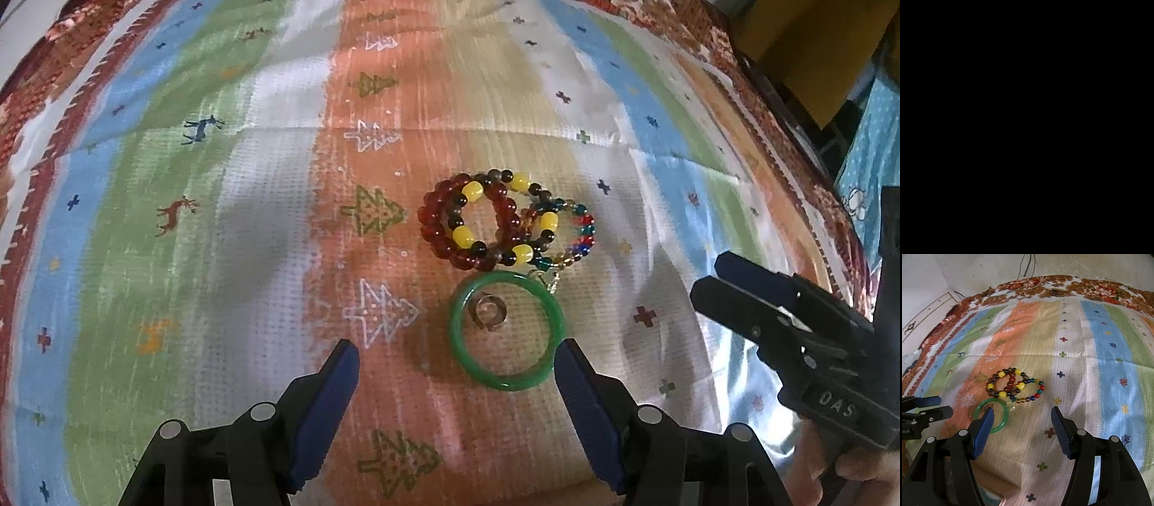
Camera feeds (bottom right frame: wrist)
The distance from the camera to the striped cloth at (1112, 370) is 21.3 cm.
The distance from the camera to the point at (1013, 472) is 14.6 cm.
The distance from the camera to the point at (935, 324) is 72.1 cm.
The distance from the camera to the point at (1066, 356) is 25.9 cm.
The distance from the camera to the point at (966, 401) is 24.9 cm.
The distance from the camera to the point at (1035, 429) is 18.7 cm.
